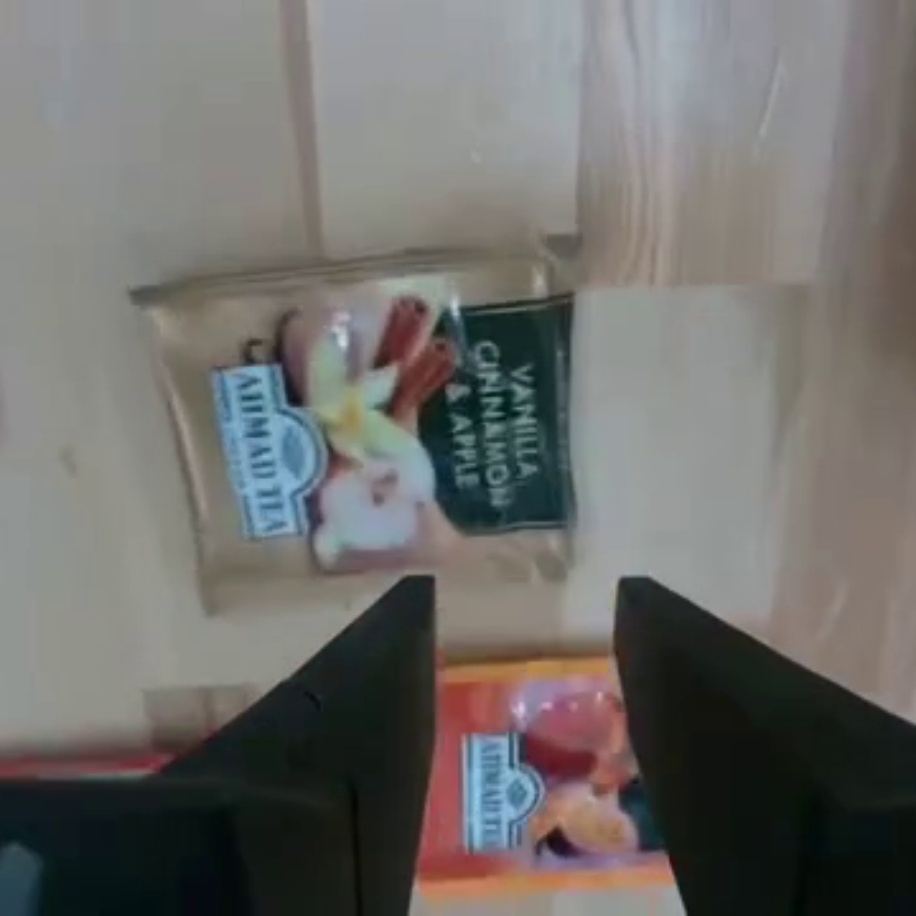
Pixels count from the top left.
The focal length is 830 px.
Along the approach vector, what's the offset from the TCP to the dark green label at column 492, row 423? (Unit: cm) I'd say 4.7 centimeters.
